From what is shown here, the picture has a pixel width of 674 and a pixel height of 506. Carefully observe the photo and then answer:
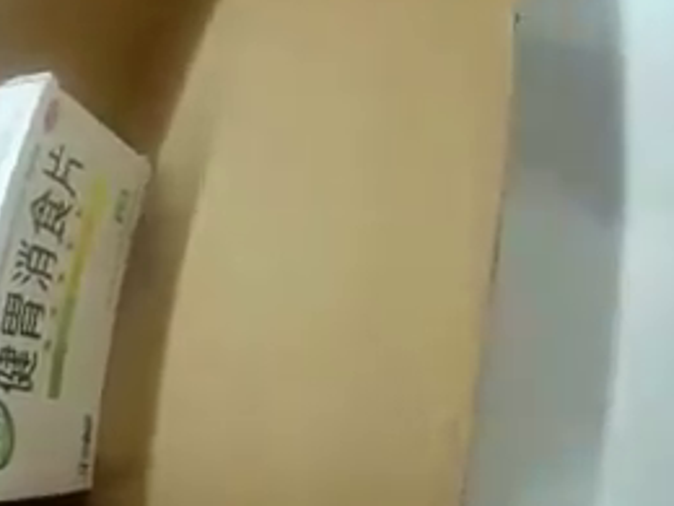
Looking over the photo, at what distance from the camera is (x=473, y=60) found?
17.3cm

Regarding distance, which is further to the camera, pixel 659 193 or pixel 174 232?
pixel 174 232

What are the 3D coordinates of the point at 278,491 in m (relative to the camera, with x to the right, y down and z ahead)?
(-0.019, 0.070, 0.152)

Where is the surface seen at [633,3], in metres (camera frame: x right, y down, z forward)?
(0.105, -0.096, 0.167)

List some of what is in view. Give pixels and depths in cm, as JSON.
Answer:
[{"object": "open brown cardboard shoe box", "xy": [343, 138], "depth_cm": 17.8}, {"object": "white table", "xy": [651, 188], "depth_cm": 14.7}]

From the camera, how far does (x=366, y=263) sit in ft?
0.54

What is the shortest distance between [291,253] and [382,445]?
0.212 ft

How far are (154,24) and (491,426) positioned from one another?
0.650 feet

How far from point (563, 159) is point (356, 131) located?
67 millimetres

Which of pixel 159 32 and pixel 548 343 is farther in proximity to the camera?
pixel 159 32

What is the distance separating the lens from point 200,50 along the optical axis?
20.8cm

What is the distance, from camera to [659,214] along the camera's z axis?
14.4cm

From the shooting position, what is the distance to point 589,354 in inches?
5.46

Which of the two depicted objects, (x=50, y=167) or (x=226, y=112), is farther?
(x=226, y=112)

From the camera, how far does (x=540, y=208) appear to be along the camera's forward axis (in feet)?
0.51

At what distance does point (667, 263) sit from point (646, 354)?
0.092 feet

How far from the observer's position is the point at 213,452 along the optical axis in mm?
160

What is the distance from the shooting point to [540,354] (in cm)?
14.3
